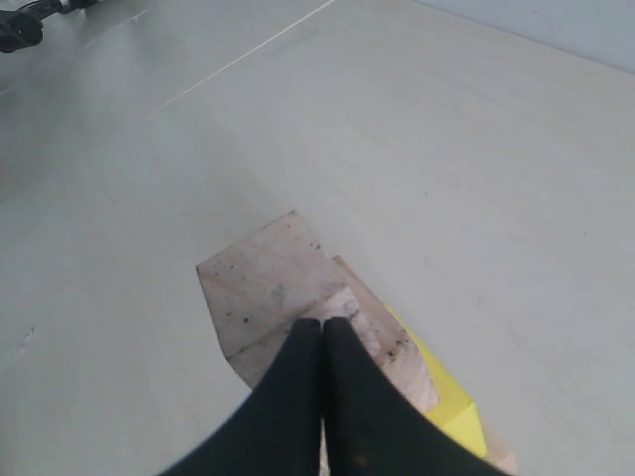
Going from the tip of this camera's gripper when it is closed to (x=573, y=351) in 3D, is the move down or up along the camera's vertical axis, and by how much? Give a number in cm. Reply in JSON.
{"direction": "down", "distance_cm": 5.1}

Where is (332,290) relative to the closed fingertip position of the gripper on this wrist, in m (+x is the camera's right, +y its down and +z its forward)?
(0.003, -0.014, 0.016)

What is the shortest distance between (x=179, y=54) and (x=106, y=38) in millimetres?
273

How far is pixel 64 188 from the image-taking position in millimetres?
668

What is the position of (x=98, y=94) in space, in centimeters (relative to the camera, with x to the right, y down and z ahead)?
(-36.6, -21.1, 83.1)

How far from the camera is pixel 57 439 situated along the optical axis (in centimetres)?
40.8

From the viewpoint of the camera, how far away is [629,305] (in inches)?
12.73

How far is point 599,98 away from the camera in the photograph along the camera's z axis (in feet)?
1.47

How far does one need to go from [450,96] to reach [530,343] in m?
0.29

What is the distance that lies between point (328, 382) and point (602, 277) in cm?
31.4

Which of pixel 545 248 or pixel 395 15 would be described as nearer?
pixel 545 248

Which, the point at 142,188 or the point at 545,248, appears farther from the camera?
the point at 142,188

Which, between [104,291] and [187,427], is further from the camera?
[104,291]

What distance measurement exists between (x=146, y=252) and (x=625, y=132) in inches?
18.39

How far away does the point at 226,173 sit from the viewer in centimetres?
56.7

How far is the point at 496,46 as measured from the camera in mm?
550

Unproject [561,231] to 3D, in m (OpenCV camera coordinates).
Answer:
(0.186, 0.009, 0.374)

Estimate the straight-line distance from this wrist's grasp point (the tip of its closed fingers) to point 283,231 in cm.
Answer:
4.7

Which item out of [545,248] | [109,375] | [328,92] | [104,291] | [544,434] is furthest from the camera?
[328,92]

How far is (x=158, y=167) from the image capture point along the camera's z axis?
62.3 centimetres

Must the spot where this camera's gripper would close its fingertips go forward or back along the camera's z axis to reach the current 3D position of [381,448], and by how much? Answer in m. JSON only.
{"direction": "back", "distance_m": 0.054}

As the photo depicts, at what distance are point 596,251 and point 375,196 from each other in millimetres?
187

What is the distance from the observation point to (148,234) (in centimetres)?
54.3

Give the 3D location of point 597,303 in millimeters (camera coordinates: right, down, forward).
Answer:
(189, 56, 331)

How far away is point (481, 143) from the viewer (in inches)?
18.17

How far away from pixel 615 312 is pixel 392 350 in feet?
0.79

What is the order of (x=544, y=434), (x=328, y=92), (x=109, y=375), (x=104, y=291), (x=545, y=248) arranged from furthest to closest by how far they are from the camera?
(x=328, y=92) > (x=104, y=291) > (x=109, y=375) > (x=545, y=248) > (x=544, y=434)
